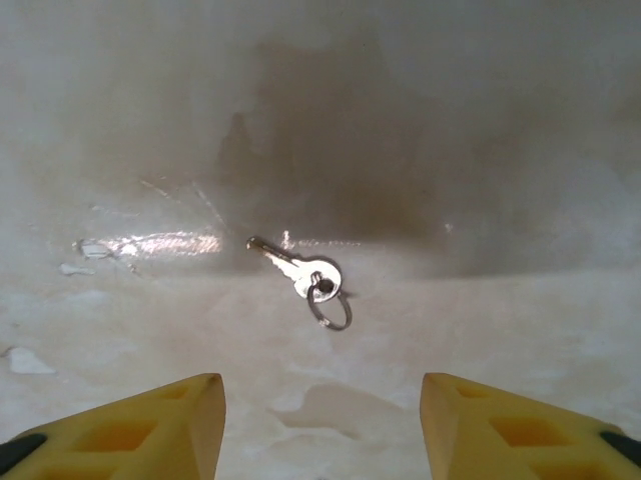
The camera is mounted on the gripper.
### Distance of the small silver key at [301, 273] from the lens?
0.118 m

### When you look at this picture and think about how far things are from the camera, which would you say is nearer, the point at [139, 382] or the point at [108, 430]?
the point at [108, 430]

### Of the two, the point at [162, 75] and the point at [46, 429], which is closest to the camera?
the point at [46, 429]

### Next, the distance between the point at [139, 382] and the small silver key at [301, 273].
0.075 m

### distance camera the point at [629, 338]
0.126 m

